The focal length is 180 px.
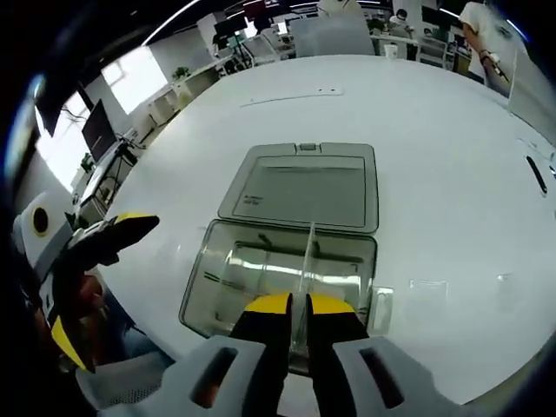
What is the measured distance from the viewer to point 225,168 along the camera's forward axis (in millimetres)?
303

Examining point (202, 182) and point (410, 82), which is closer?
point (202, 182)

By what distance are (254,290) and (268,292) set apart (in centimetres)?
1.6

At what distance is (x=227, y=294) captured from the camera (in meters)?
0.182

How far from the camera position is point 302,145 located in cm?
22.4

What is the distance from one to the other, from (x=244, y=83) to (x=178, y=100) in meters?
3.553

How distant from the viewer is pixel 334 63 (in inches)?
22.06

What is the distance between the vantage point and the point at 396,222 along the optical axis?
0.183 meters

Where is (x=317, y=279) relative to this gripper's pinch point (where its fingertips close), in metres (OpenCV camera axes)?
(0.013, 0.011, 0.045)

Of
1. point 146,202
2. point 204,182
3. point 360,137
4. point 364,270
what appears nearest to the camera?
point 364,270

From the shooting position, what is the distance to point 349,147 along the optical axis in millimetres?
207

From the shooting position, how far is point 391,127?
0.881ft

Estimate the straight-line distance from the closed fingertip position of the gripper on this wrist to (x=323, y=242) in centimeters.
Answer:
5.1

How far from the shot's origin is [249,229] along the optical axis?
7.28 inches

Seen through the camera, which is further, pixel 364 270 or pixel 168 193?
pixel 168 193

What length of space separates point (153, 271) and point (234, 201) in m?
0.196

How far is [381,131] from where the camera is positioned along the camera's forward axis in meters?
0.266

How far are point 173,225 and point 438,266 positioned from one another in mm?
379

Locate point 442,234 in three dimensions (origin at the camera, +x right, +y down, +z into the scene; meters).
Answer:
(0.171, 0.026, 0.158)

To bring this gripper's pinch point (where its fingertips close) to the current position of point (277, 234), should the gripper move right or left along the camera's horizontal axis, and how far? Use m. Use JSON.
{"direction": "left", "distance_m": 0.026}

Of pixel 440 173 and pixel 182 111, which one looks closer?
pixel 440 173

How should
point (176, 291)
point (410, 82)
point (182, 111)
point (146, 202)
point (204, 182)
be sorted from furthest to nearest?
point (182, 111) → point (410, 82) → point (146, 202) → point (204, 182) → point (176, 291)

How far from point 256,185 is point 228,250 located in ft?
0.280

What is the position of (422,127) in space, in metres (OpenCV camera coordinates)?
(0.245, -0.161, 0.255)

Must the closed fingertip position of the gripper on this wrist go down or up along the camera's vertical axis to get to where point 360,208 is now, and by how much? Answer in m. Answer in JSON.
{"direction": "up", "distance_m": 0.059}

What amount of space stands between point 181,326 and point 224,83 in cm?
103.3

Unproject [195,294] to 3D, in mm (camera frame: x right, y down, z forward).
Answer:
(-98, 83, 153)
